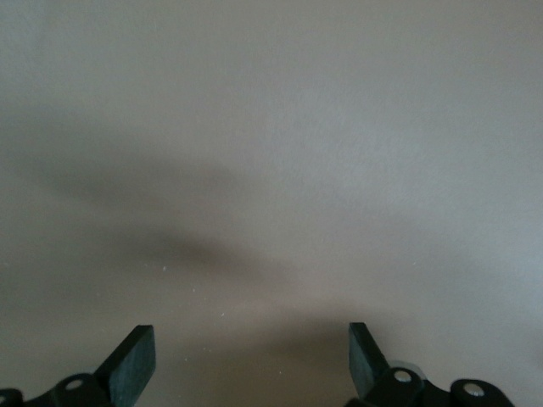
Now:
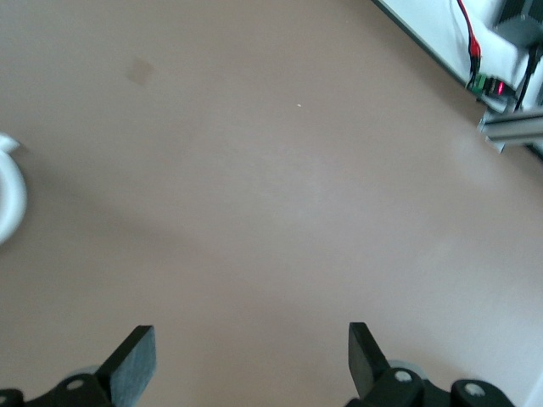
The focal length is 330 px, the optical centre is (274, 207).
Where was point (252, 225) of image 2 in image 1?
[219, 133]
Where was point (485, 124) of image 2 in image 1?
out of view
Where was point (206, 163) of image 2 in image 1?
[108, 21]
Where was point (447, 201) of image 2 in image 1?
out of view
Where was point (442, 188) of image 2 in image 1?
out of view
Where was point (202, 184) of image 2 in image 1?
[109, 65]
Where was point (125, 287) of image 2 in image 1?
[16, 267]
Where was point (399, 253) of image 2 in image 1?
[519, 162]
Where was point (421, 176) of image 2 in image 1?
out of view
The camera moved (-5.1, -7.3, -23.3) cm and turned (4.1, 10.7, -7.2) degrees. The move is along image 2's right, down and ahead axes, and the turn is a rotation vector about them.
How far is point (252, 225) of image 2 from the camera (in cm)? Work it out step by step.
Match in image 1: (219, 133)
Lens distortion: small
Without the rotation = (219, 133) rotated by (-4.1, -10.7, 7.2) degrees = (163, 144)
Disparity in x = 163 - 252 = -89 px
Pixels from centre = 163 - 274 = -111 px
Depth = (focal length × move right - pixels from centre × move ahead) / disparity = (330 × (-5.1) - (-111) × (-23.3)) / (-89) = (-1683 - 2586.3) / (-89) = -4269.3 / (-89) = 48.0 cm
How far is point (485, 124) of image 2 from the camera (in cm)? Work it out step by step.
Match in image 1: out of view, so can't triangulate
Estimated depth ≈ 56.3 cm
